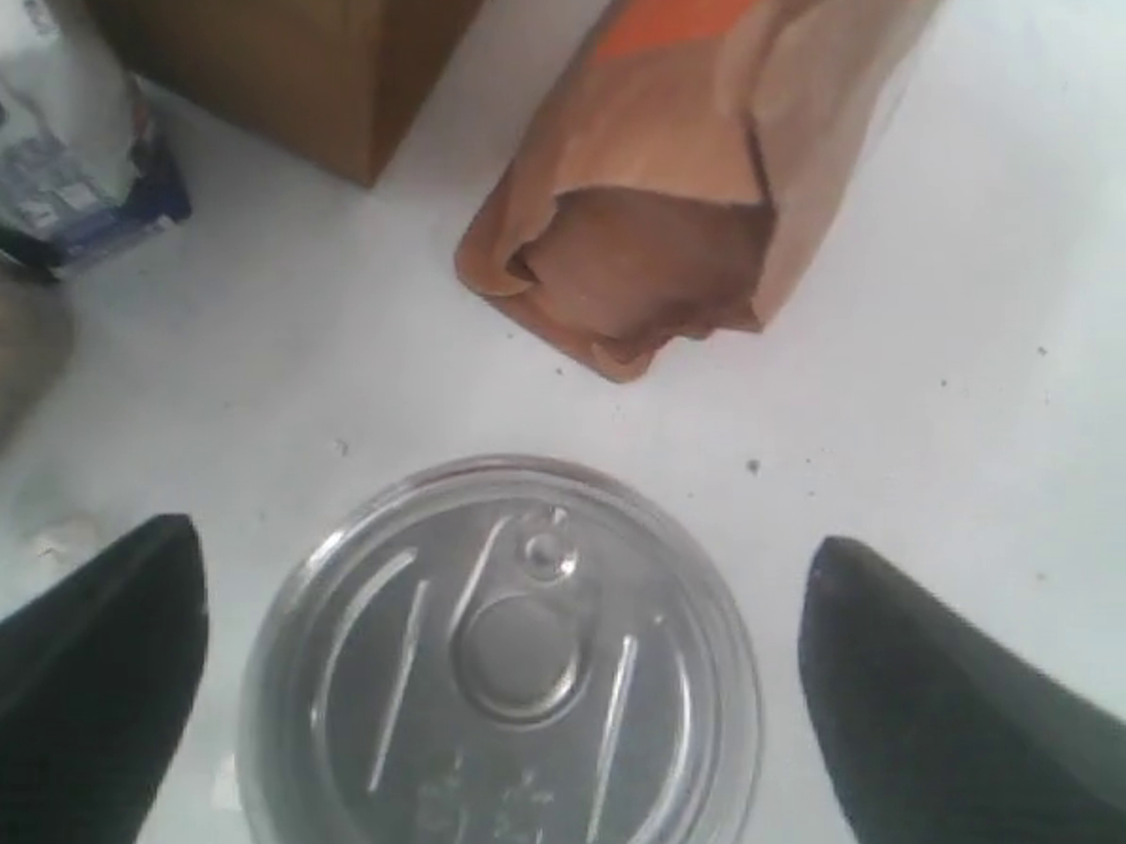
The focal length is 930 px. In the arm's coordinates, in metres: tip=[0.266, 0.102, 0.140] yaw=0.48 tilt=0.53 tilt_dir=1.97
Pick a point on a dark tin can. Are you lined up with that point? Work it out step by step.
Dark tin can: pixel (505, 669)
Spot straight below the gripper: (506, 620)
Offset right in the picture ~ 0.000 m
Offset up in the picture ~ -0.007 m
Picture right, in the arm's axes = (cos(yaw), sin(yaw)) = (cos(0.48), sin(0.48)) = (0.887, 0.462)
Picture up, in the arm's axes = (-sin(yaw), cos(yaw)) = (-0.462, 0.887)
Move = offset right * picture right + offset up * picture up = 0.000 * (0.887, 0.462) + (-0.007) * (-0.462, 0.887) = (0.003, -0.006) m
New position = tip + move = (0.266, 0.102) + (0.003, -0.006) = (0.269, 0.096) m
Distance to move = sqrt(0.003**2 + (-0.006)**2) = 0.007 m
Lined up (within 0.02 m)? 0.007 < 0.02, so yes
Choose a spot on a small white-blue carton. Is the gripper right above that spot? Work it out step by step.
Small white-blue carton: pixel (50, 136)
Spot straight below the gripper: (506, 620)
Offset right in the picture ~ -0.089 m
Offset up in the picture ~ 0.088 m
Picture right, in the arm's axes = (cos(yaw), sin(yaw)) = (cos(0.48), sin(0.48)) = (0.887, 0.462)
Picture up, in the arm's axes = (-sin(yaw), cos(yaw)) = (-0.462, 0.887)
Move = offset right * picture right + offset up * picture up = -0.089 * (0.887, 0.462) + 0.088 * (-0.462, 0.887) = (-0.120, 0.037) m
New position = tip + move = (0.266, 0.102) + (-0.120, 0.037) = (0.146, 0.139) m
Distance to move = sqrt((-0.120)**2 + 0.037**2) = 0.126 m
Lined up (within 0.02 m)? 0.126 >= 0.02, so no
